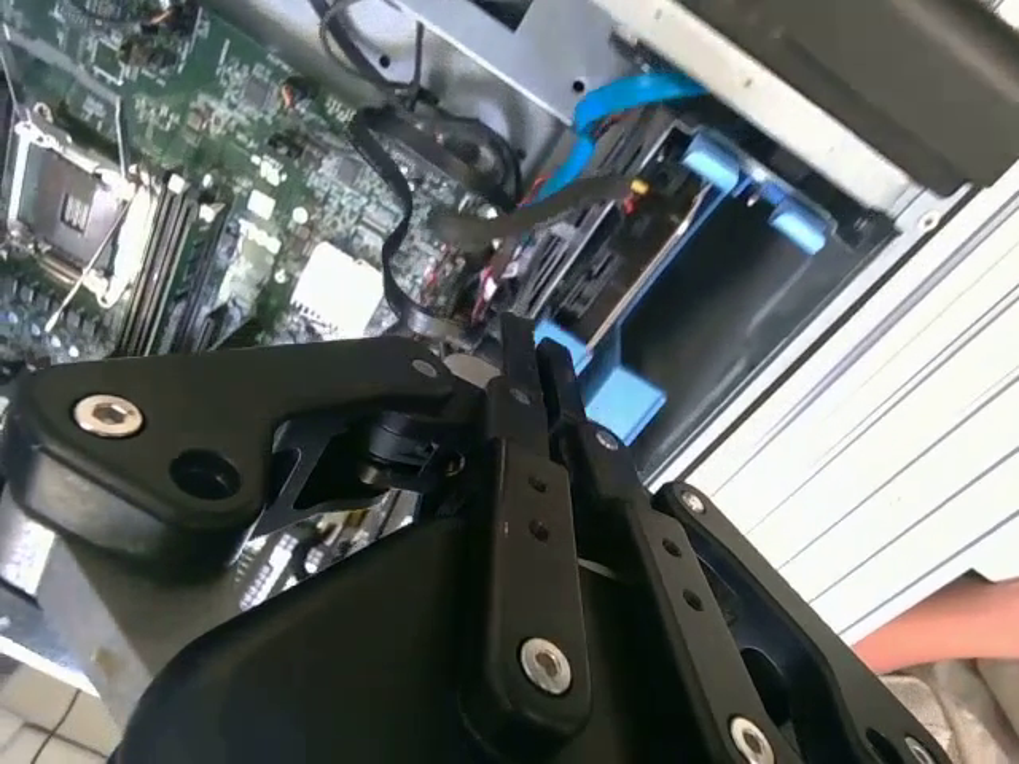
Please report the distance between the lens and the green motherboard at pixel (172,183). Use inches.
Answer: Around 13.1 in
